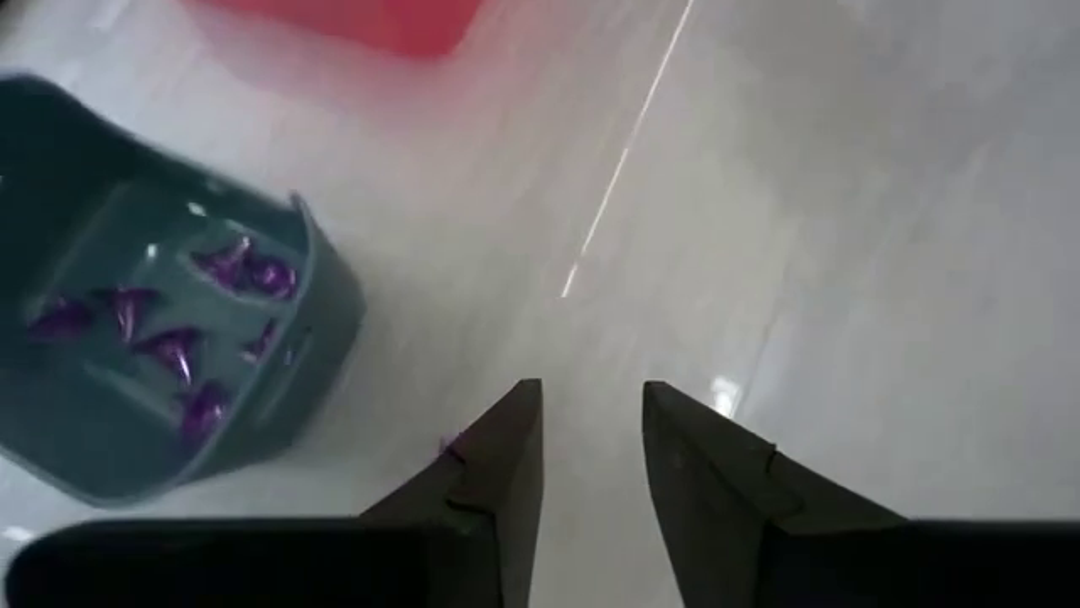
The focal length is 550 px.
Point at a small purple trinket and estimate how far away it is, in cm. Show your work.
Location: (171, 347)
Edges: (163, 363), (187, 329)
Size in pixels = sqrt((187 - 163)^2 + (363 - 329)^2) = 42 px
Real size ≈ 1.6 cm
Depth = focal length * real size / size in pixels = 550 * 1.6 / 42 = 21.0 cm
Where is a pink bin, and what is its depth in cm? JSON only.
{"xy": [414, 27], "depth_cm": 25.0}
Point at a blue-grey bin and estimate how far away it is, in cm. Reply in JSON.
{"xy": [113, 208], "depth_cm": 23.3}
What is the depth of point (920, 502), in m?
0.18
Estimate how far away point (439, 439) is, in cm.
20.3
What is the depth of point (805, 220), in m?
0.21
